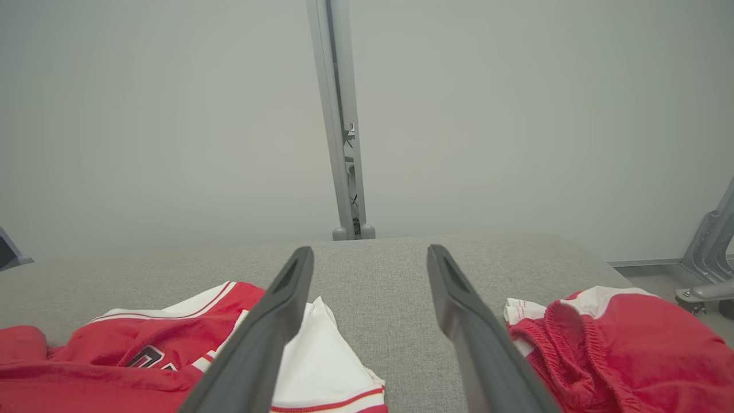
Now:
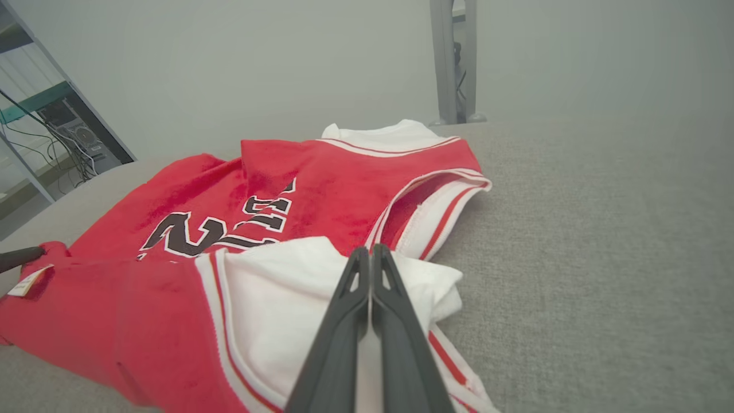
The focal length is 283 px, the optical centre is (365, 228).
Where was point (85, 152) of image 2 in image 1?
out of view
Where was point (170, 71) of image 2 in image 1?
[87, 173]
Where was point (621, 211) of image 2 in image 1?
[429, 300]
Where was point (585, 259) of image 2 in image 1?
[409, 328]
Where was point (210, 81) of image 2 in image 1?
[131, 184]
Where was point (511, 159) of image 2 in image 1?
[378, 269]
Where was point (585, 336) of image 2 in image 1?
[406, 367]
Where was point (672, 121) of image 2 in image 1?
[462, 245]
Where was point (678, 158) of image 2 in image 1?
[460, 268]
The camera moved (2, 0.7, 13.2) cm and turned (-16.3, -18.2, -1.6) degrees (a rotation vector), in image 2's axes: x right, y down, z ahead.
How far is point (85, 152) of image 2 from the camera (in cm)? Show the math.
In image 1: out of view, so can't triangulate
Estimated depth ≈ 124.6 cm
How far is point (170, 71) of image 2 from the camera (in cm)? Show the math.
In image 1: (87, 173)
Lens distortion: too large to triangulate
Estimated depth ≈ 66.3 cm
